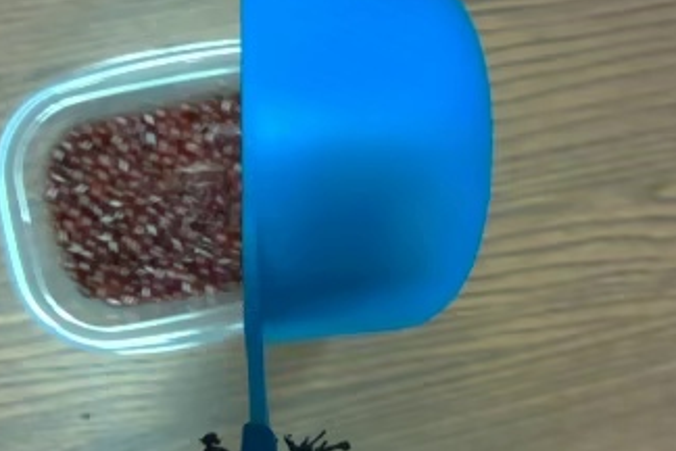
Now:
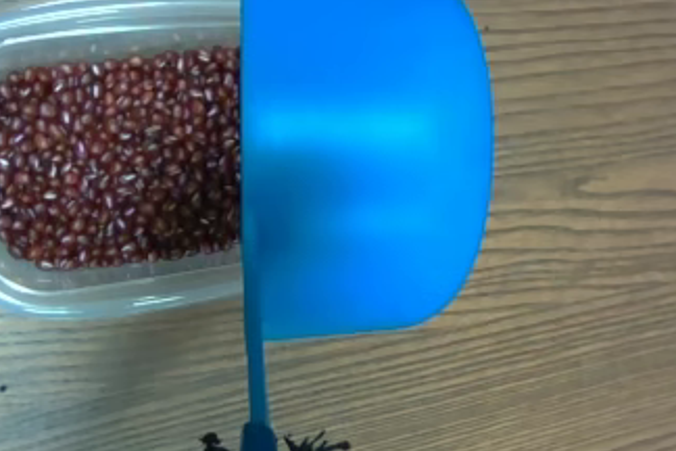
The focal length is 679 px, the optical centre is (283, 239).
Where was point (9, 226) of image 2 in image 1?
[78, 268]
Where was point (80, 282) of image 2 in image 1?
[144, 316]
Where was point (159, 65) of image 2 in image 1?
[206, 109]
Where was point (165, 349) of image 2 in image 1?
[233, 376]
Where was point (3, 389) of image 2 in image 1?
[86, 417]
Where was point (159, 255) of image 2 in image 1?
[217, 287]
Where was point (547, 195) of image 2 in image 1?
[621, 203]
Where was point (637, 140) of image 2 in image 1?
out of view
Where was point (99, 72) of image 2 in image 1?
[151, 120]
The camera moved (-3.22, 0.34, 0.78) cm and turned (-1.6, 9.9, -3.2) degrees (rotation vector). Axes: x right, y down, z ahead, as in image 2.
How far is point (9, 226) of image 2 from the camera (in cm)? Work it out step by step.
Match in image 1: (78, 268)
Lens distortion: small
Corrected for the turn = (78, 268) rotated by (1.6, -9.9, 3.2) degrees = (-59, 235)
Disparity in x = -59 - 9 = -68 px
Pixels from centre = -59 - 283 = -342 px
Depth = (focal length · move right - pixels from centre · move ahead) / disparity = (679 · (-3.22) - (-342) · 0.78) / (-68) = (-2186.38 - (-266.76)) / (-68) = -1919.62 / (-68) = 28.2 cm
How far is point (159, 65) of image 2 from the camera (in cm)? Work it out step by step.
Match in image 1: (206, 109)
Lens distortion: small
Corrected for the turn = (206, 109) rotated by (1.6, -9.9, 3.2) degrees = (91, 77)
Disparity in x = 91 - 159 = -68 px
Pixels from centre = 91 - 283 = -192 px
Depth = (focal length · move right - pixels from centre · move ahead) / disparity = (679 · (-3.22) - (-192) · 0.78) / (-68) = (-2186.38 - (-149.76)) / (-68) = -2036.62 / (-68) = 30.0 cm
